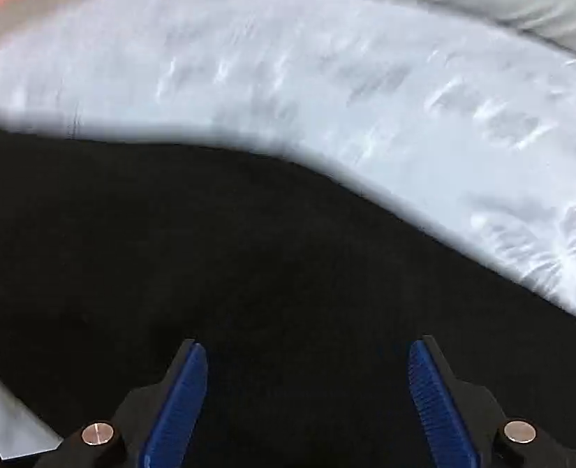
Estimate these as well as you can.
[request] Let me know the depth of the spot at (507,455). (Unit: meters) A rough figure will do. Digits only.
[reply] 0.07
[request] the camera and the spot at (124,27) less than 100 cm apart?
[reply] Yes.
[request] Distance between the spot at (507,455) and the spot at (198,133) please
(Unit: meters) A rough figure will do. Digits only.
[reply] 0.36
